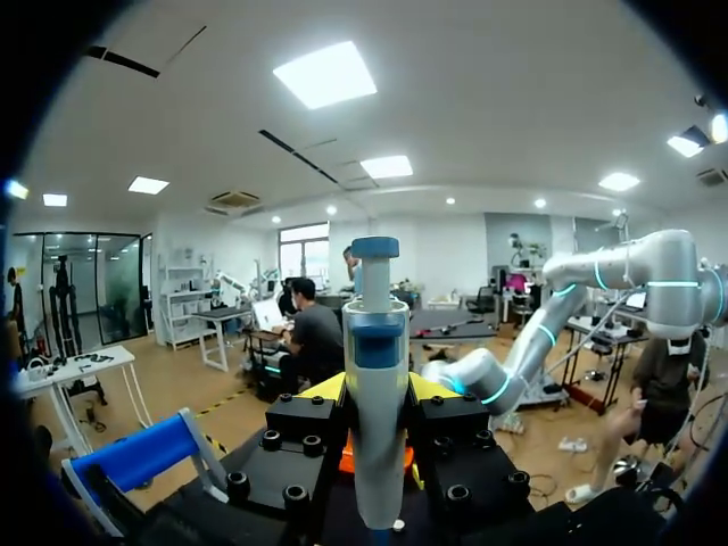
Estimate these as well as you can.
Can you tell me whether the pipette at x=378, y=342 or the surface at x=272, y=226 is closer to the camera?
The pipette at x=378, y=342 is the nearer one.
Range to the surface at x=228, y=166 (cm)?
Maybe 234.6 cm.
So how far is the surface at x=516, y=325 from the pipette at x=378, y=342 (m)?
About 4.936 m.
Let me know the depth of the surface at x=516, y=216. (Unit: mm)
Estimated at 4679 mm.
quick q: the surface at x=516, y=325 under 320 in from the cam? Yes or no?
yes
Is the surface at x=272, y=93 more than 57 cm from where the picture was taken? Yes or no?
yes
